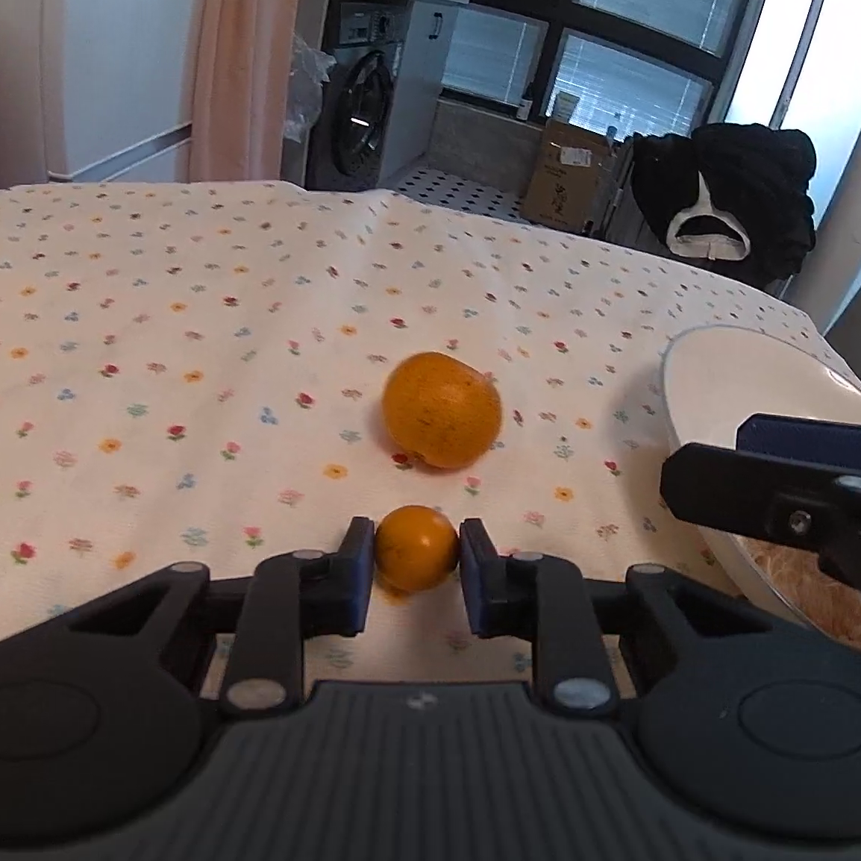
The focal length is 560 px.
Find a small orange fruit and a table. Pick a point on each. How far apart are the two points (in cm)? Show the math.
Small orange fruit: pixel (416, 548), depth ≈ 13.8 cm
Table: pixel (127, 350), depth ≈ 21.9 cm
Gap across the image ≈ 14.0 cm
Depth gap = 21.9 - 13.8 = 8.1 cm
Total distance = √(gap across the image² + depth gap²) = √(14.0² + 8.1²) = 16.2 cm
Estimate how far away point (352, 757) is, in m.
0.049
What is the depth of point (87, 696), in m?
0.052
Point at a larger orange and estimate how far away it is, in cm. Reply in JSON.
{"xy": [442, 409], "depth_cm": 18.9}
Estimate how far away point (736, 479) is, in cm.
10.8
